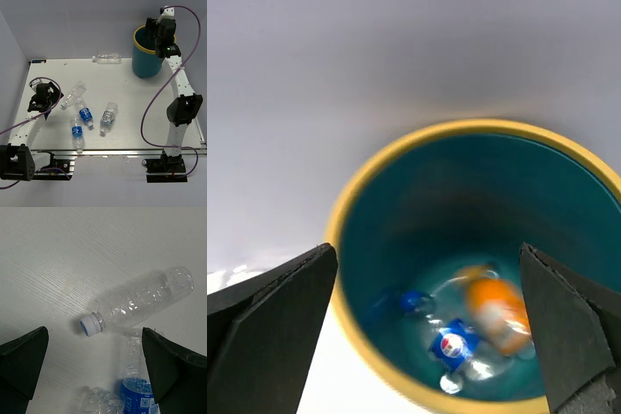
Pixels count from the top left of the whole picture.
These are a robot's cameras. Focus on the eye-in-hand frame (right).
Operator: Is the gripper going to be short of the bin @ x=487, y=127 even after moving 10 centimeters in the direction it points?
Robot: Yes
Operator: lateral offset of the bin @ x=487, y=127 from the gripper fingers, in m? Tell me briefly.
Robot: Laterally, the bin @ x=487, y=127 lies away from the gripper tips by 0.046 meters to the right.
